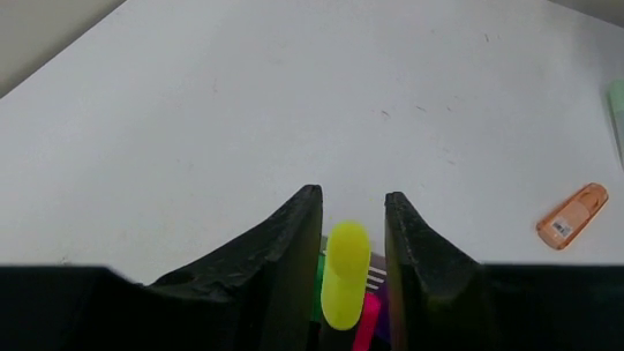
1. 40mm wide hole, the orange marker pass or not
yes
2. Find the depth of the orange marker. Measure in mm.
Close to 372mm.
